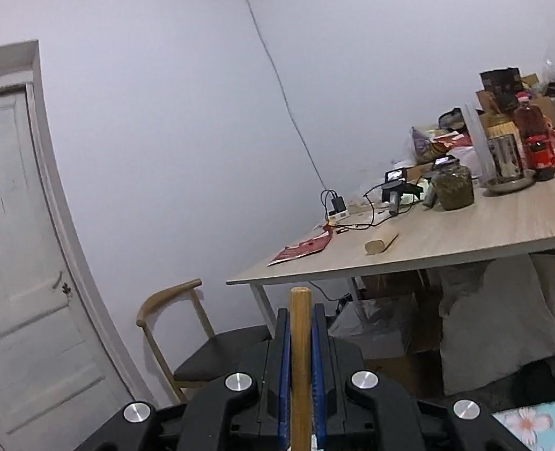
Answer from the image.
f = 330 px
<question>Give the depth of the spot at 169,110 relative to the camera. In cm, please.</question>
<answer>162.2 cm</answer>
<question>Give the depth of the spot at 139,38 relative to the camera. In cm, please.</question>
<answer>153.9 cm</answer>
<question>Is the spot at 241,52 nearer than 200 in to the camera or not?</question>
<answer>Yes</answer>
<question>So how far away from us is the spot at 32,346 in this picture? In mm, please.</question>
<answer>1132 mm</answer>
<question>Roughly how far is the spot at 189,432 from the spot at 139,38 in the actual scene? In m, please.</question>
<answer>2.002 m</answer>
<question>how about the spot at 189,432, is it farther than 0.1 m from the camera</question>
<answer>No</answer>
